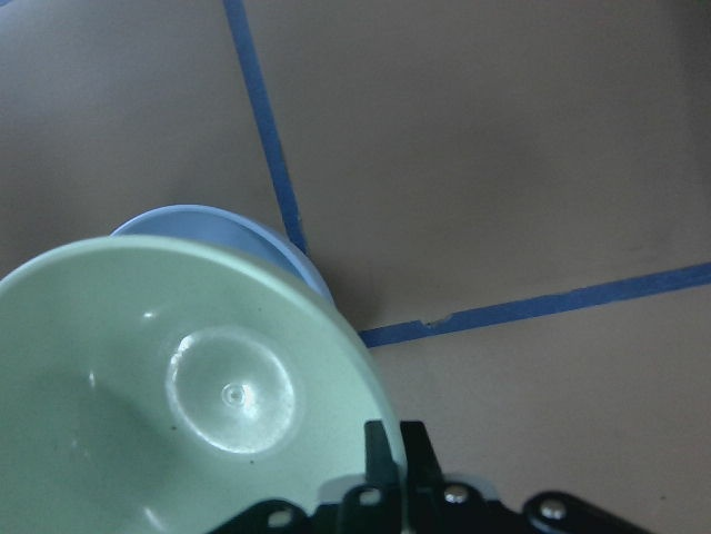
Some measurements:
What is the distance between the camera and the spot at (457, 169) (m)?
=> 0.252 metres
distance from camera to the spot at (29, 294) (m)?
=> 0.144 metres
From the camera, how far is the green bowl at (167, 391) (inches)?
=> 7.7 inches
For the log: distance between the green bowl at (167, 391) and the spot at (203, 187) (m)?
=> 0.128 metres
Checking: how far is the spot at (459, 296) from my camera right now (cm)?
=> 26.2 centimetres
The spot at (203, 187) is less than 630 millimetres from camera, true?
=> yes
